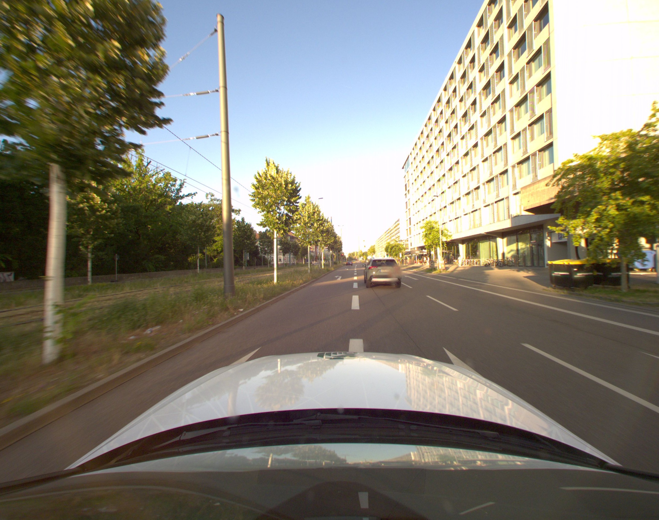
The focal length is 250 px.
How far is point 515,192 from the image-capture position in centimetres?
2483

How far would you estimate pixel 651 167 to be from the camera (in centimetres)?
811

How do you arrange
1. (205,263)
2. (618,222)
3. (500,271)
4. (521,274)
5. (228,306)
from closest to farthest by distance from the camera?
(228,306) → (618,222) → (521,274) → (500,271) → (205,263)

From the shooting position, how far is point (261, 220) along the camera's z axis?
13.1 m

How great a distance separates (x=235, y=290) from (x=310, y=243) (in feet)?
49.1

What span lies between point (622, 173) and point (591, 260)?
3396 mm

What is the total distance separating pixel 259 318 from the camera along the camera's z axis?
640cm

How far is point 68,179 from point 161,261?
37.8 meters

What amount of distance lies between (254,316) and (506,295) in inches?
385

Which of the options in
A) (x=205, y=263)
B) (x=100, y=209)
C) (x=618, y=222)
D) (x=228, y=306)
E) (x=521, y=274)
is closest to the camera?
(x=228, y=306)

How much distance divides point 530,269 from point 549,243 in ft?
12.3

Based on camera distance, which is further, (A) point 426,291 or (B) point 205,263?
(B) point 205,263

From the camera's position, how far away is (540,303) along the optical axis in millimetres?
8294

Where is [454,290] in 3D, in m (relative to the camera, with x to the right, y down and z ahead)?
(5.64, 1.50, 11.59)

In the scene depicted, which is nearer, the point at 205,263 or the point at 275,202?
the point at 275,202

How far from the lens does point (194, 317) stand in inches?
249

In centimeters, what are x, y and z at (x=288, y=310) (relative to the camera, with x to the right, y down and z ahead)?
(-139, 155, 750)

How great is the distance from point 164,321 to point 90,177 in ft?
10.9

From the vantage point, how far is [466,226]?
36365 millimetres

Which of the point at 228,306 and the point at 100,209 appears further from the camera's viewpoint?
the point at 100,209

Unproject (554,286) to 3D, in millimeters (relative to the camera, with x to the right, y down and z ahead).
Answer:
(10090, 1263, 11286)

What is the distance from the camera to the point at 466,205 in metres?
35.6

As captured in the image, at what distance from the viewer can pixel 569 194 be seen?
11.1 meters
